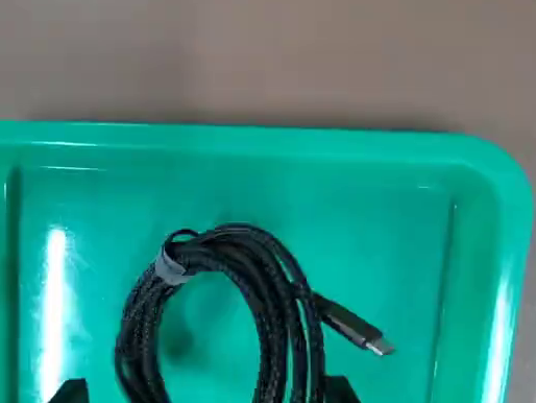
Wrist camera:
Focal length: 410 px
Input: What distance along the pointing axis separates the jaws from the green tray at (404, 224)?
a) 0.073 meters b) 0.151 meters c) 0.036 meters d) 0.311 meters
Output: a
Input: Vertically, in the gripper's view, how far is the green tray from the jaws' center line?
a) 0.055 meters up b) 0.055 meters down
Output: a
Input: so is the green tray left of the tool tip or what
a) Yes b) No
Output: b
